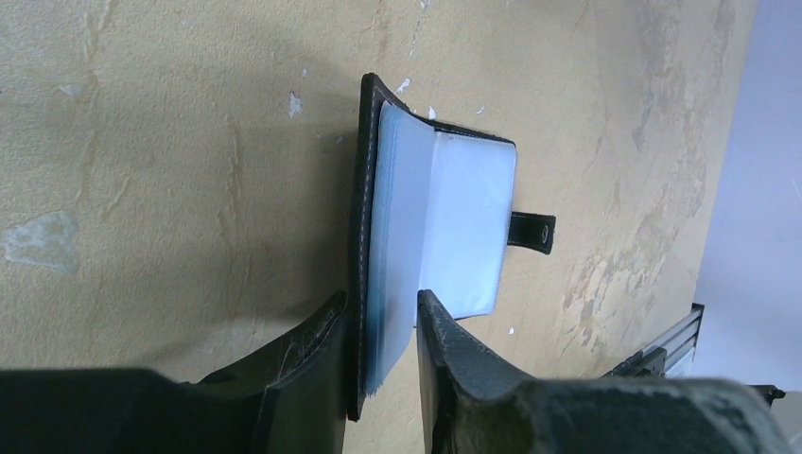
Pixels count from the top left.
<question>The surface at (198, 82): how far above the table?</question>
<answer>Its height is 0.000 metres.</answer>
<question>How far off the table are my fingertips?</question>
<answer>I'd estimate 0.036 metres.</answer>
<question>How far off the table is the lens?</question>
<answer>The camera is at 0.144 metres.</answer>
